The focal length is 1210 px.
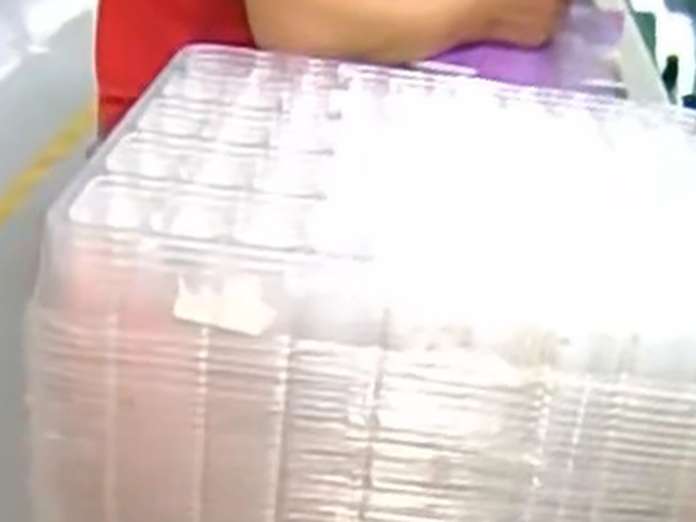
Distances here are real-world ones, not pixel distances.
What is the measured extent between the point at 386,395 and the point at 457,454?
3.1 cm

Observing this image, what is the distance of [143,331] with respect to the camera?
1.181 ft

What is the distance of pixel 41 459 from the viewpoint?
1.270ft

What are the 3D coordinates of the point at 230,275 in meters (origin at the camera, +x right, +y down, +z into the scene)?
(-0.034, 0.005, 0.359)

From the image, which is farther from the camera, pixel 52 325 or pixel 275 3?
pixel 275 3

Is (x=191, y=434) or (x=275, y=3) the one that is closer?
(x=191, y=434)

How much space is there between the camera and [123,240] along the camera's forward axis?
0.364m

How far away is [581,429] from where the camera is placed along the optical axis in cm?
36.6

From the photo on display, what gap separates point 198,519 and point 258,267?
8.6 cm

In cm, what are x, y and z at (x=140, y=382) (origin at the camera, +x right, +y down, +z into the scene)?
(-6.2, 3.7, 36.5)

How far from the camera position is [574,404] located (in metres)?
0.363

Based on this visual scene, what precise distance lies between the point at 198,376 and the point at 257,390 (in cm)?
1.8

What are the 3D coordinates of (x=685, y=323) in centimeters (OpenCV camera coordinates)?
(10.0, 1.9, 35.1)

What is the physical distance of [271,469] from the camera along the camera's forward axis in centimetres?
37.5

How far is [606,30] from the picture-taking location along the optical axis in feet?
4.595

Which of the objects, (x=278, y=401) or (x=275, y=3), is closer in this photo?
(x=278, y=401)

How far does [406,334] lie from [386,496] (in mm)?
57

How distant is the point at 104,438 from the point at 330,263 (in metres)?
0.090

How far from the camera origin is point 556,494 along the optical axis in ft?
1.238

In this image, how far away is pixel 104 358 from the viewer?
0.364 metres

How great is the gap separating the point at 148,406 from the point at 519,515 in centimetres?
12.2
